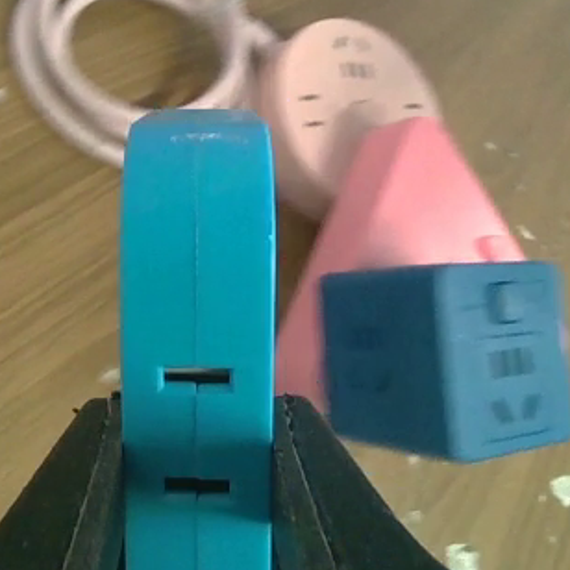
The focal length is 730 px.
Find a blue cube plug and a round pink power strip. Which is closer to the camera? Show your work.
Blue cube plug: at (446, 361), depth ≈ 21.3 cm
Round pink power strip: at (339, 82), depth ≈ 34.1 cm
Compare the depths: 21.3 < 34.1
Closer: blue cube plug
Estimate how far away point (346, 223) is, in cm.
29.8
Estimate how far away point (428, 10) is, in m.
0.510
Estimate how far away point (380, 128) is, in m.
0.322
